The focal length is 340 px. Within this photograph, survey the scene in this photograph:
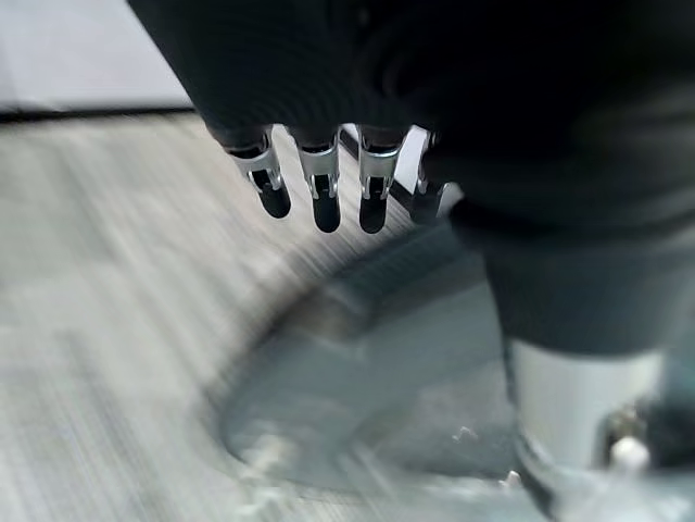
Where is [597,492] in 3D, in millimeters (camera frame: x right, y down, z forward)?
(76, 66, 106)

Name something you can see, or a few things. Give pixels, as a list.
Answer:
- door [368, 380]

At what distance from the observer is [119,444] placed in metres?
0.425

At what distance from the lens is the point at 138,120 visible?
796 mm

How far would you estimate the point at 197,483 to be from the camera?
0.432m

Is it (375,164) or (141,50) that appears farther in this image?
(141,50)

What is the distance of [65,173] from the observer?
0.625 meters

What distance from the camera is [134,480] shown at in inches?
16.11

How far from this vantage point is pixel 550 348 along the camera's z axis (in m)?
0.072

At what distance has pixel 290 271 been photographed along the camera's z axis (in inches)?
28.33

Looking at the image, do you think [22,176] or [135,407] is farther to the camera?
[22,176]

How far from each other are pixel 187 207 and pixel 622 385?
0.768 meters

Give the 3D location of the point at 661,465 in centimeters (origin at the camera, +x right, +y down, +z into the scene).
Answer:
(14.3, 8.7, 15.7)

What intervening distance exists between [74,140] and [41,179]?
12.9 cm

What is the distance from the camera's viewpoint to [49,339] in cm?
46.1

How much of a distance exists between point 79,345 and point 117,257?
0.165 m

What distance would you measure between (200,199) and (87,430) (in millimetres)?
475

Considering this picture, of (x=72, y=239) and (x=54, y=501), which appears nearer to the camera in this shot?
(x=54, y=501)
